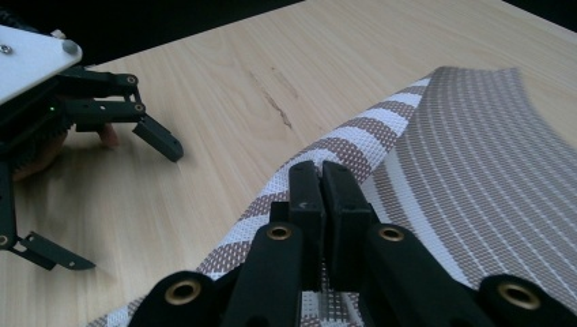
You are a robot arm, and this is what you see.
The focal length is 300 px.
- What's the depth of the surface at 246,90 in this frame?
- Looks like 30.3 cm.
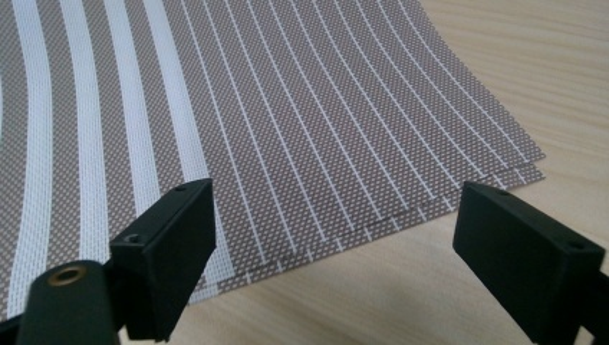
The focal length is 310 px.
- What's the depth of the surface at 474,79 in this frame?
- Looks like 17.5 cm.
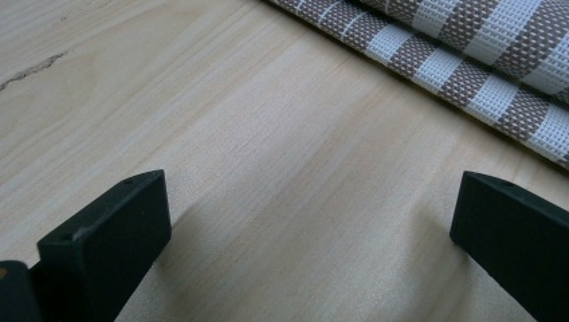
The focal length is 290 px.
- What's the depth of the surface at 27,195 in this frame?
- Looks like 10.4 cm.
